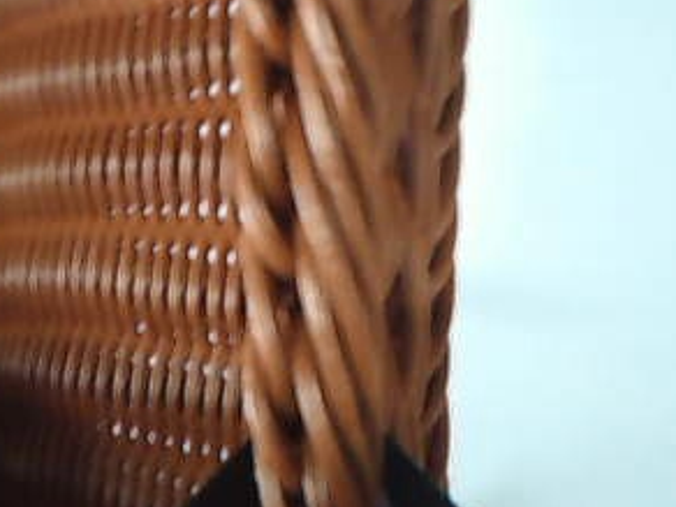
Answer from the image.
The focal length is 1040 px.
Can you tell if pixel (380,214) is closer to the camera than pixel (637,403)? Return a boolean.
True
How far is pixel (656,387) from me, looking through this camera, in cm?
32.0 cm
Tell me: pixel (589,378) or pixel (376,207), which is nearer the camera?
Pixel (376,207)
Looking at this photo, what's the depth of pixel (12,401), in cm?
23.5 cm
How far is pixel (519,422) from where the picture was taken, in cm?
34.1 cm
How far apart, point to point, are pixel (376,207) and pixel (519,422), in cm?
24.7 cm
